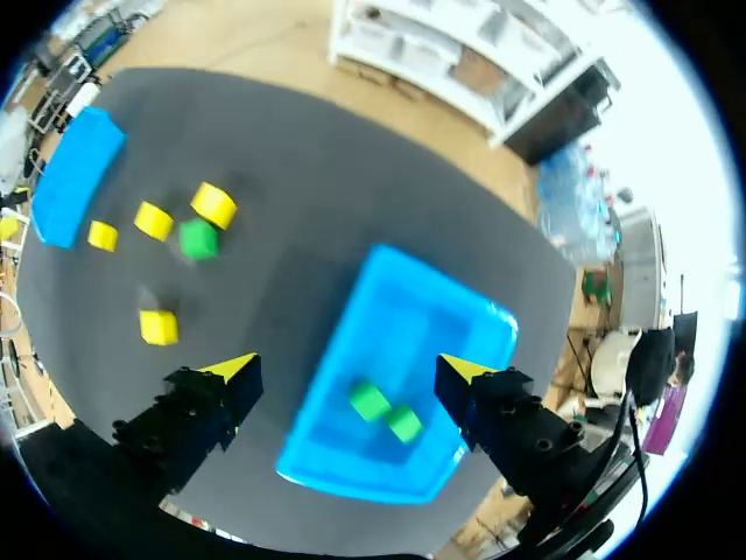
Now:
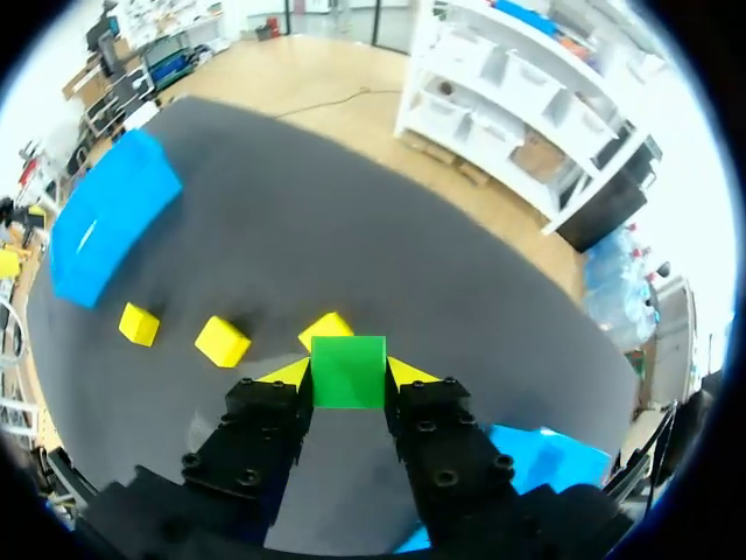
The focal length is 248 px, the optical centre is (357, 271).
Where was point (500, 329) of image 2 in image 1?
[365, 184]
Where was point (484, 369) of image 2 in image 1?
[350, 215]
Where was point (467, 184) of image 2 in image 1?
[405, 102]
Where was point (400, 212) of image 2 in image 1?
[278, 112]
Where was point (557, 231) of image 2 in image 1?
[504, 144]
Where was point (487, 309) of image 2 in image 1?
[351, 169]
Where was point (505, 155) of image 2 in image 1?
[442, 73]
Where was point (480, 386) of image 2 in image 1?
[348, 230]
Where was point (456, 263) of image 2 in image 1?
[322, 138]
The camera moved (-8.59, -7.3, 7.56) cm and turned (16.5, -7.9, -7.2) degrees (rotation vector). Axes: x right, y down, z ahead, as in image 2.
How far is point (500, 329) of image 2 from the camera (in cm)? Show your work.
Match in image 1: (365, 184)
Lens distortion: too large to triangulate
Estimated depth ≈ 21.0 cm
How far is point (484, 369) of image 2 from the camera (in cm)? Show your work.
Match in image 1: (350, 215)
Lens distortion: too large to triangulate
Estimated depth ≈ 19.6 cm
